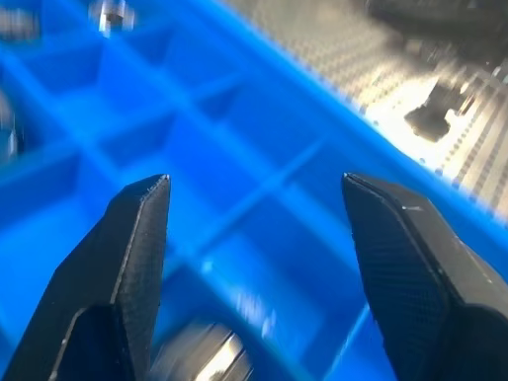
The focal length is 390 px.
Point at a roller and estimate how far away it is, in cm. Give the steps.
Position in the image: (198, 359)
Edge pixels: (158, 353), (247, 353)
Apparent size = 247 - 158 = 89 px
Actual size ≈ 2.6 cm
Distance = focal length × actual size / apparent size = 390 × 2.6 / 89 = 11.4 cm
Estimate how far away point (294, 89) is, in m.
0.189
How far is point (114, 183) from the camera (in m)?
0.134
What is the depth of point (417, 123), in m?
0.332
